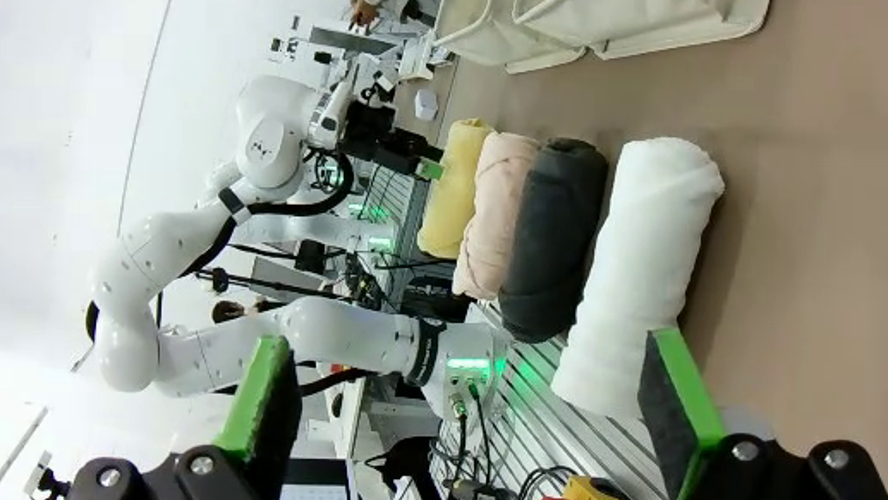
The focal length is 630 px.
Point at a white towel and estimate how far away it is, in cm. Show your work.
Pixel: (670, 184)
Endpoints: (592, 411), (682, 142)
Apparent size = sqrt((682 - 592)^2 + (411 - 142)^2) = 284 px
Physical size: about 20.8 cm
Distance = focal length * physical size / apparent size = 630 * 20.8 / 284 = 46.1 cm
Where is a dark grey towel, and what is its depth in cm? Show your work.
Pixel: (567, 179)
Endpoints: (529, 340), (575, 141)
Apparent size = sqrt((575 - 529)^2 + (340 - 141)^2) = 204 px
Physical size: about 20.6 cm
Distance = focal length * physical size / apparent size = 630 * 20.6 / 204 = 63.6 cm
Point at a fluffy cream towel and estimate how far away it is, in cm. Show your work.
Pixel: (509, 153)
Endpoints: (472, 295), (514, 134)
Apparent size = sqrt((514 - 472)^2 + (295 - 134)^2) = 166 px
Physical size: about 20.8 cm
Distance = focal length * physical size / apparent size = 630 * 20.8 / 166 = 78.9 cm
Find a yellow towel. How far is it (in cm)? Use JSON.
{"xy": [449, 213], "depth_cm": 95.4}
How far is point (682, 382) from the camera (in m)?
0.112
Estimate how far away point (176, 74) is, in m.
4.633
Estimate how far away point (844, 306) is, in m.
0.330
